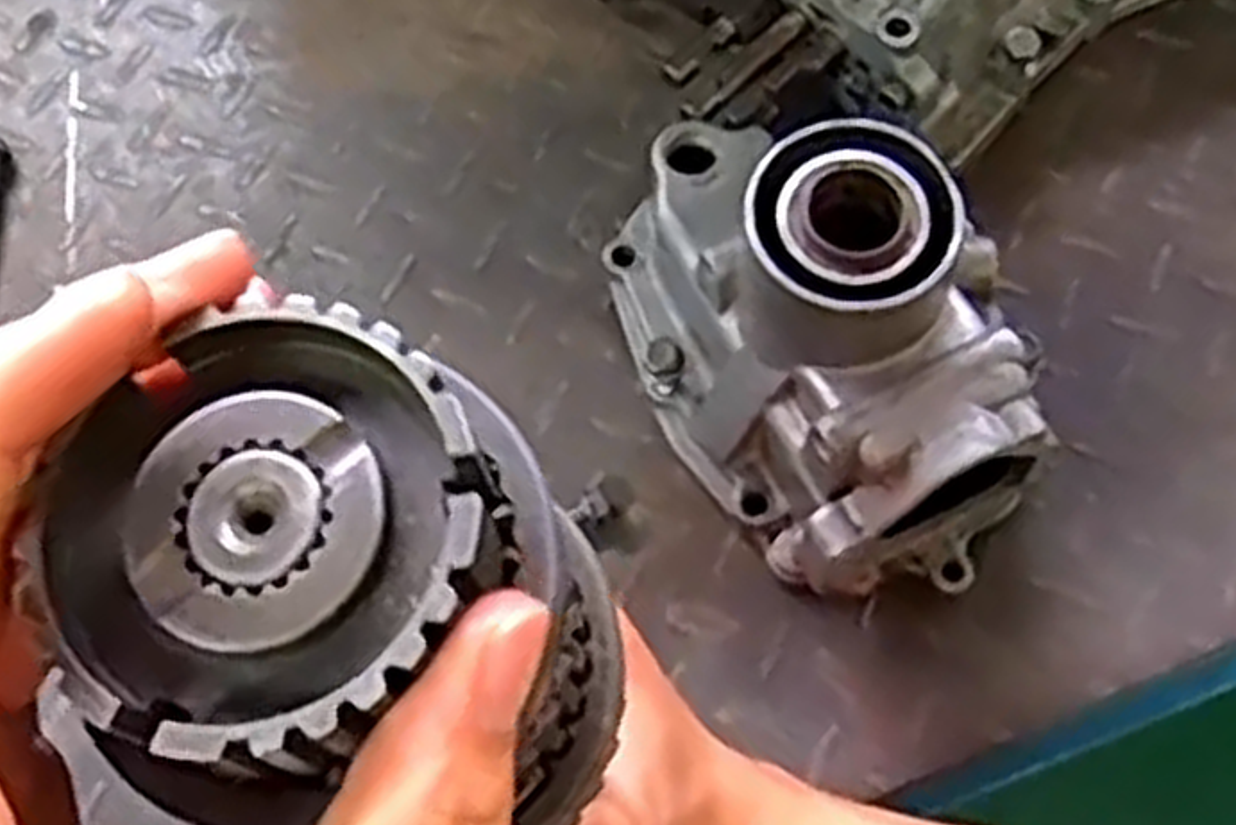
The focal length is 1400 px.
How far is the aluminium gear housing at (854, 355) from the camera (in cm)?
47.8
